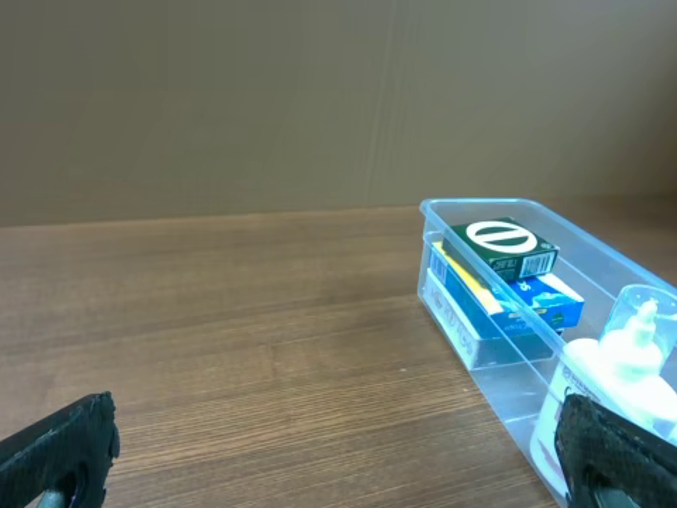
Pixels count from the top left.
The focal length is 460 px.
**Question:** please estimate depth for point (306, 448)
Reply in plain English.
**Answer:** Approximately 29.8 centimetres.

**Question:** how far away is point (344, 360) from the camera in this shot
Reply in plain English.
**Answer:** Looks like 37.6 centimetres.

**Question:** point (137, 274) further than 89 centimetres from cam
**Answer:** No.

**Question:** Which is closer to where the photo was taken from, point (415, 463) or point (333, 311)? Reply in plain English.
**Answer:** Point (415, 463) is closer to the camera.

**Question:** What is the depth value of point (246, 136)? Reply in plain English.
**Answer:** It's 56.3 centimetres away.

**Question:** camera to point (481, 457) distance pls
Reply in plain English.
**Answer:** Estimated at 30.2 centimetres.

